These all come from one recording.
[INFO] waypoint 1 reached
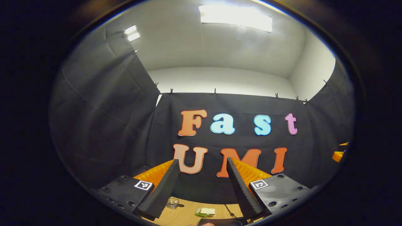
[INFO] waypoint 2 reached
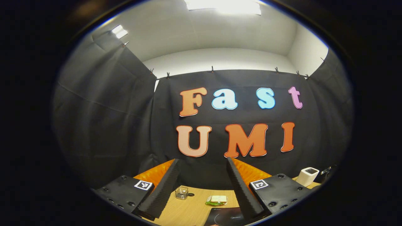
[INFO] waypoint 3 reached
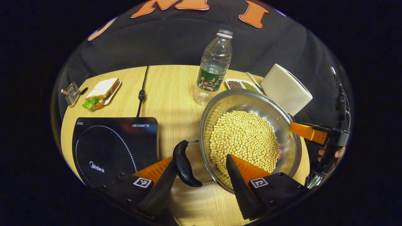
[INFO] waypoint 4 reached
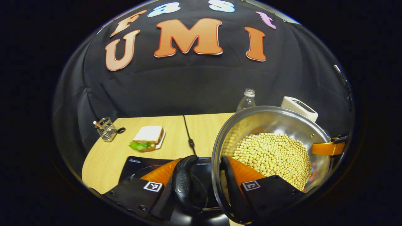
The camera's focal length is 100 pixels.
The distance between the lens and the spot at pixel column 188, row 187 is 0.062m.
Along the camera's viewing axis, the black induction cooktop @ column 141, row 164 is 0.220m out.
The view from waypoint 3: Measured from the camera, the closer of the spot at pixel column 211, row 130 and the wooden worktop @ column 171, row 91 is the spot at pixel column 211, row 130.
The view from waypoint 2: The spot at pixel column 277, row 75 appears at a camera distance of 0.840m.
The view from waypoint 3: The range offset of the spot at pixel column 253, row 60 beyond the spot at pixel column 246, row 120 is 0.193m.
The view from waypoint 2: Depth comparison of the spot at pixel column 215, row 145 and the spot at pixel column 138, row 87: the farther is the spot at pixel column 138, row 87.
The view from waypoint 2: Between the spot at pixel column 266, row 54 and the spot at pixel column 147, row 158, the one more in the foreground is the spot at pixel column 147, row 158.
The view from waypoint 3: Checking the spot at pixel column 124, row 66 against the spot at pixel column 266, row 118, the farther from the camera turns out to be the spot at pixel column 124, row 66.
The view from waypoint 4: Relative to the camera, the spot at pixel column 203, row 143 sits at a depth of 0.340m.
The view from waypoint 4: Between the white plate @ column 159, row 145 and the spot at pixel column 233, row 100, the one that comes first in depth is the white plate @ column 159, row 145.
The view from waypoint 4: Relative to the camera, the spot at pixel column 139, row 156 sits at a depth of 0.266m.
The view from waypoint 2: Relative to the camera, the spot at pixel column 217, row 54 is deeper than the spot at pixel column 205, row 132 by 1.212m.
